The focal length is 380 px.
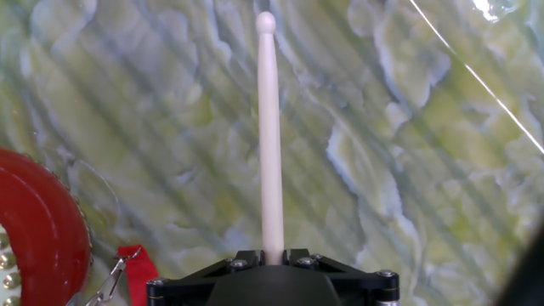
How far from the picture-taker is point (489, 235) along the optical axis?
33.5cm

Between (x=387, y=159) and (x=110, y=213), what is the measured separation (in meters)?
0.24

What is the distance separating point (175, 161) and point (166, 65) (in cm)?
8.0

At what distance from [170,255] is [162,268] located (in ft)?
0.04

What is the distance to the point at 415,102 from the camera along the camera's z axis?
0.33 m

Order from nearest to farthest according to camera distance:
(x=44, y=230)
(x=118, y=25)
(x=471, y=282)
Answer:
(x=44, y=230) → (x=118, y=25) → (x=471, y=282)

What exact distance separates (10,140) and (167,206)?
0.14m

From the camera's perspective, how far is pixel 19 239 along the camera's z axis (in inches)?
9.00

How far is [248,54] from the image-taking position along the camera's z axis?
321mm

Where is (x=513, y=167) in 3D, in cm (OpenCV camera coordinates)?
(20.5, 0.8, 33.1)

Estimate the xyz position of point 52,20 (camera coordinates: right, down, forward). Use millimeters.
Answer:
(-182, -113, 314)

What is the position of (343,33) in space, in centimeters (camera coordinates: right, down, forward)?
(5.7, -10.4, 32.1)

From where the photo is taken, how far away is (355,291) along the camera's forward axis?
0.434ft

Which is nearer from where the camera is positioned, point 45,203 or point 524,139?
point 45,203

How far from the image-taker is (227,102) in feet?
1.06

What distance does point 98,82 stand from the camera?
1.045 feet

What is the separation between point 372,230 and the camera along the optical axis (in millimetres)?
332

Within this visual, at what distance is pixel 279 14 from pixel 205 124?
110 mm

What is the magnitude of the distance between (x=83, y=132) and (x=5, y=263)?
13.2 centimetres

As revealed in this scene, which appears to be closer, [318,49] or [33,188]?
[33,188]

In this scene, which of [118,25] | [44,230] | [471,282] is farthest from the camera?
[471,282]

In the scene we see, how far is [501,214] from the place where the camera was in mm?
334

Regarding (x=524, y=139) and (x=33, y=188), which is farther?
(x=524, y=139)
